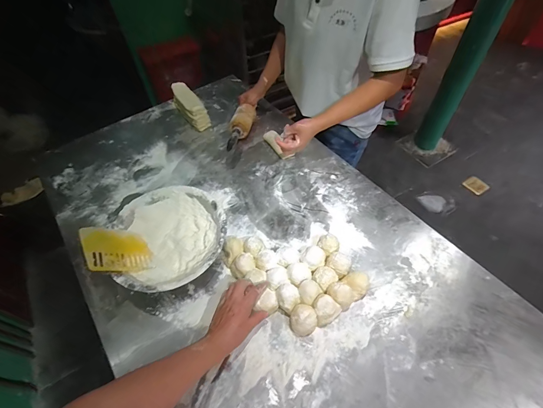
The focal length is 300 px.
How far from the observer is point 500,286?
0.701 metres

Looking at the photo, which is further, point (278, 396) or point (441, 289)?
point (441, 289)

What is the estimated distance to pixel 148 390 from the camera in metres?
0.413

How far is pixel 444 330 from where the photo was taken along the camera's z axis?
0.641 meters

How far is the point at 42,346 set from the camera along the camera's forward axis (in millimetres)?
1438

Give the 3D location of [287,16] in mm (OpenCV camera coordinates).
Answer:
(50, -581, 923)

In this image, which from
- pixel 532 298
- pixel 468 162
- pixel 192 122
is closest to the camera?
pixel 192 122

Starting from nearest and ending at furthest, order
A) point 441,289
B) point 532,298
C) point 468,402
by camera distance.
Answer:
point 468,402, point 441,289, point 532,298

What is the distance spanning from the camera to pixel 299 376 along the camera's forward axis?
59.5 centimetres

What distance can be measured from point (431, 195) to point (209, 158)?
1486mm

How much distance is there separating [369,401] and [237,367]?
0.262 meters

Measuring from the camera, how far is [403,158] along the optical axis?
206.2 cm

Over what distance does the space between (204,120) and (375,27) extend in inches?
24.09

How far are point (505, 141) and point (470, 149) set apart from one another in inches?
8.87

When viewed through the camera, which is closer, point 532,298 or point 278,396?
point 278,396

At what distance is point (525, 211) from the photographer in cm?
181.6

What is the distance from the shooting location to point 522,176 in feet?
6.505

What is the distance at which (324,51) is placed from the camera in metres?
0.852

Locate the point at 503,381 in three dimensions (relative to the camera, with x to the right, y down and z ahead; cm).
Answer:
(45.8, 34.9, 58.7)

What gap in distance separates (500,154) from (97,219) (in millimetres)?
2421

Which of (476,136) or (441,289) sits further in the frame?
(476,136)

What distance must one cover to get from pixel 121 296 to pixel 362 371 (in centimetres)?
56.4

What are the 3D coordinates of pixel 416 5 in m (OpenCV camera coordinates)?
(0.335, -0.459, 0.689)
